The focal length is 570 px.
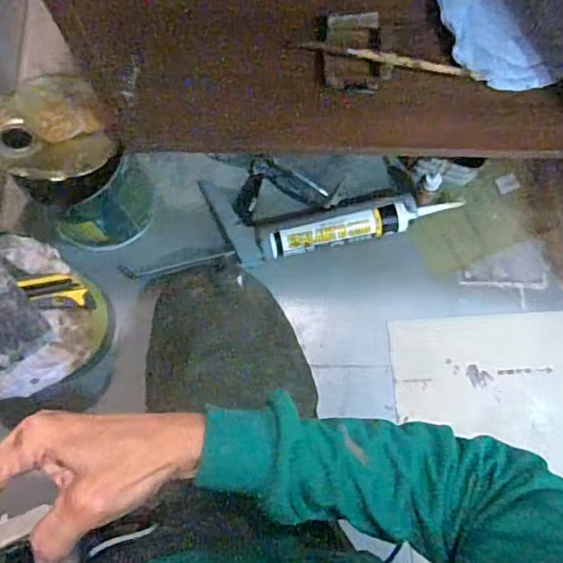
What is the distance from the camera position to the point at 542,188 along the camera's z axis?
32.43 inches

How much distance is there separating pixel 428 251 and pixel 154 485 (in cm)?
61.3

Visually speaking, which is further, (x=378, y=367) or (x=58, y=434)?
(x=378, y=367)

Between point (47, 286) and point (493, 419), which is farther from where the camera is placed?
point (493, 419)

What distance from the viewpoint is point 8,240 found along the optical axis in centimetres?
63.6

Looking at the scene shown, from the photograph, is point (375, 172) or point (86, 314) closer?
point (86, 314)

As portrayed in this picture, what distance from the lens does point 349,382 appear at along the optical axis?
840 mm

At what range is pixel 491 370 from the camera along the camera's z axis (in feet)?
2.67

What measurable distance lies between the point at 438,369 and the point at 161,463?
0.56m

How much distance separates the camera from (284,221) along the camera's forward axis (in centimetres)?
82.0

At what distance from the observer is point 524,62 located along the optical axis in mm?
630

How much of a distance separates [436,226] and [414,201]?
62mm

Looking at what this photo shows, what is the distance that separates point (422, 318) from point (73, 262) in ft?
1.66

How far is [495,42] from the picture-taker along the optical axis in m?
0.64

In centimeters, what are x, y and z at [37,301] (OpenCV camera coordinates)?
(-24.9, 2.1, 58.2)

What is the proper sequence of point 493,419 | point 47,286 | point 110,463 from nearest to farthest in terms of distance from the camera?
1. point 110,463
2. point 47,286
3. point 493,419

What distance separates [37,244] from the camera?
62.5 centimetres

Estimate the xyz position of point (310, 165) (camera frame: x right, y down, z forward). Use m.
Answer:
(0.042, -0.170, 0.837)

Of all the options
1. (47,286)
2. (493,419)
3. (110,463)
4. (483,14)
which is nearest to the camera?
(110,463)

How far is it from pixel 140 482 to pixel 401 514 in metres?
0.17

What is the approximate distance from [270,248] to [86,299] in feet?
0.92

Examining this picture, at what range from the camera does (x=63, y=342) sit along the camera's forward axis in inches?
23.76

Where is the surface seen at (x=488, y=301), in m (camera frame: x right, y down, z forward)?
(0.303, 0.029, 0.838)
